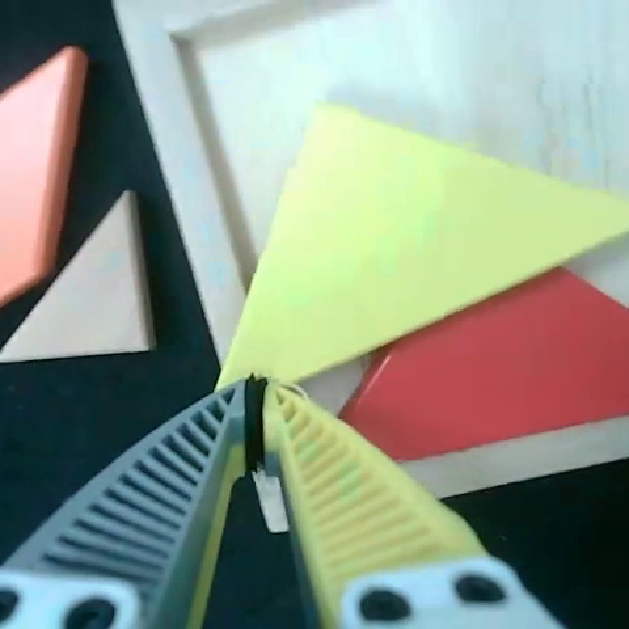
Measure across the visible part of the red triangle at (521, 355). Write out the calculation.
True size ≈ 3.1 cm
Endpoints: (508, 293), (538, 432)
Size in pixels = √((538 − 508)² + (432 − 293)²) = 142 px
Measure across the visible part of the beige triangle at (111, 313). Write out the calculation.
True size ≈ 2.5 cm
Endpoints: (59, 273), (153, 346)
Size in pixels = √((153 − 59)² + (346 − 273)²) = 119 px
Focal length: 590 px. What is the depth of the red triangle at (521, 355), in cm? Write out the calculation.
Distance from the camera = focal length × true size / size in pixels = 590 × 3.1 / 142 = 12.9 cm
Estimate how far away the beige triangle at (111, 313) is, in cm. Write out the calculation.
Distance from the camera = focal length × true size / size in pixels = 590 × 2.5 / 119 = 12.4 cm
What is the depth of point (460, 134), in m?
0.127
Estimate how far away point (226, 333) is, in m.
0.129
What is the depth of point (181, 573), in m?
0.082
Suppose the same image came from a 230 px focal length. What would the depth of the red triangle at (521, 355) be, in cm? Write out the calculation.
Distance from the camera = focal length × true size / size in pixels = 230 × 3.1 / 142 = 5.0 cm
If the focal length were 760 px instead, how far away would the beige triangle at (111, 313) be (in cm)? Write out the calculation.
Distance from the camera = focal length × true size / size in pixels = 760 × 2.5 / 119 = 16.0 cm
